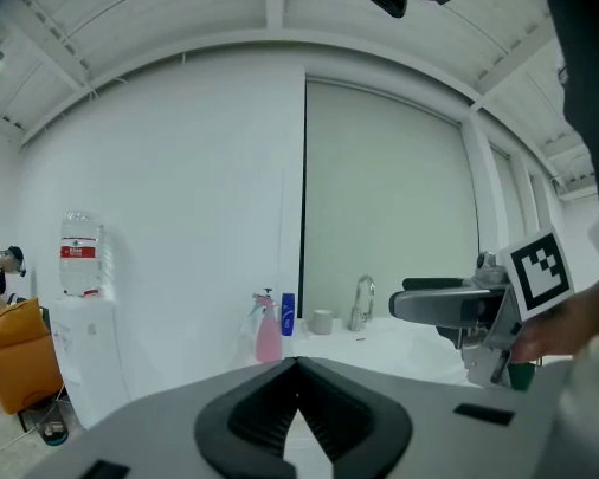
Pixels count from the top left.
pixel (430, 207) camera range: 109.3 cm.
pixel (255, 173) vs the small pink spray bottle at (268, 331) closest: The small pink spray bottle at (268, 331).
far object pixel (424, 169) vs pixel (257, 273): Pixel (424, 169).
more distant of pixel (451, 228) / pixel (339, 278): Pixel (451, 228).
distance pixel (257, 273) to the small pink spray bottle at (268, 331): 33.4 cm.
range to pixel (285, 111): 93.2 cm.
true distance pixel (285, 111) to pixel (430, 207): 110.1 cm.
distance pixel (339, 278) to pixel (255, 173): 69.1 cm.
